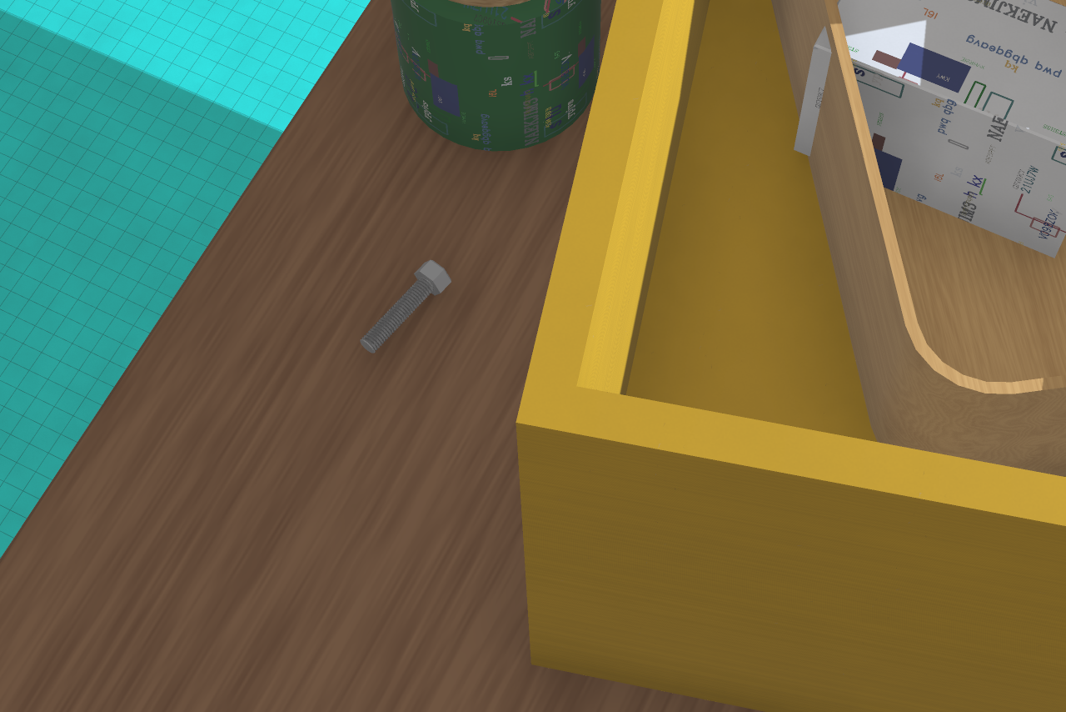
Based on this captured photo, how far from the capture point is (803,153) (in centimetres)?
81.1

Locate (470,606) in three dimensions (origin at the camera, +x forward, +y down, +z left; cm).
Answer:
(72.8, 9.5, 2.4)

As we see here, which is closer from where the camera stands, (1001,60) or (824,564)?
(824,564)

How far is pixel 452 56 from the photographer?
754 millimetres

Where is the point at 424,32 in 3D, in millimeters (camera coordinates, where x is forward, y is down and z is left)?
(751, -127, 43)

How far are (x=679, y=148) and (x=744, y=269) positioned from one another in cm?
6.4

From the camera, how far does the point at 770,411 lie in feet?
2.49

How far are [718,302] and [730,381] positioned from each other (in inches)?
1.41

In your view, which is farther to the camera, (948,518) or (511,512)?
(511,512)

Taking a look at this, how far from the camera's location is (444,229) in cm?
80.1

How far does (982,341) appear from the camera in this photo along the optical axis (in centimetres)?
76.7

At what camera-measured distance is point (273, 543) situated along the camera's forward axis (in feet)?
2.43

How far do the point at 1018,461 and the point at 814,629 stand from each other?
0.15m

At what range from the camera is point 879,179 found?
703 millimetres

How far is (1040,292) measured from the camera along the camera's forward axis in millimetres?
776

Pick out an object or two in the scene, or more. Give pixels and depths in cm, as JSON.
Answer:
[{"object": "bolt", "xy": [407, 303], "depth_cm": 77.5}]

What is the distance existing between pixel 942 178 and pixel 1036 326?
70 millimetres

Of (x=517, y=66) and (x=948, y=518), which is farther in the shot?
(x=517, y=66)
